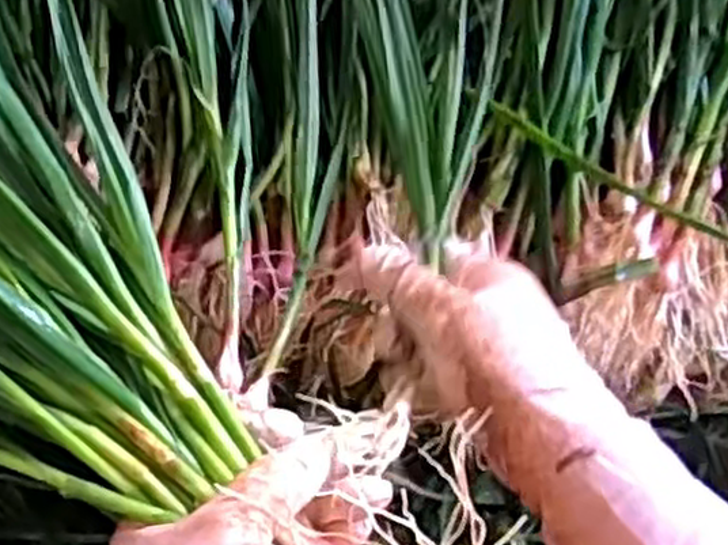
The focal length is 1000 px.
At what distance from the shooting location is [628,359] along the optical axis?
0.596 metres

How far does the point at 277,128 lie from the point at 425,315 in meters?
0.155

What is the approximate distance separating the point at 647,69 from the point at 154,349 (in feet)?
1.082

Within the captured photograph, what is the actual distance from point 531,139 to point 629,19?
0.290 ft

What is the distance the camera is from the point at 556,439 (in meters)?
0.394

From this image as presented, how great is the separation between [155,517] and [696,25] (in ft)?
1.303

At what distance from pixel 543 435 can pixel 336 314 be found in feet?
0.502

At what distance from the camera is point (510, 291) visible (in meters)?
0.441

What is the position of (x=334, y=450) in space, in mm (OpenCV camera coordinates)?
(-12, 70, 395)

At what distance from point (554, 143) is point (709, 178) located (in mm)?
112

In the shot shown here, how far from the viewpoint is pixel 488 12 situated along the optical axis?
51.3 centimetres

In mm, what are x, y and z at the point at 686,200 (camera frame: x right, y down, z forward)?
(172, -38, 587)

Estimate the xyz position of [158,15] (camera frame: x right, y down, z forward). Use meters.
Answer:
(-0.105, -0.130, 0.504)

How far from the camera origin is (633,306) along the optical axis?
581 mm

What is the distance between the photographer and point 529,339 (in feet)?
1.384

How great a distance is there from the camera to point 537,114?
0.543m

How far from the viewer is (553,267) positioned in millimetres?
560

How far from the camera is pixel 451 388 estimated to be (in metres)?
0.419
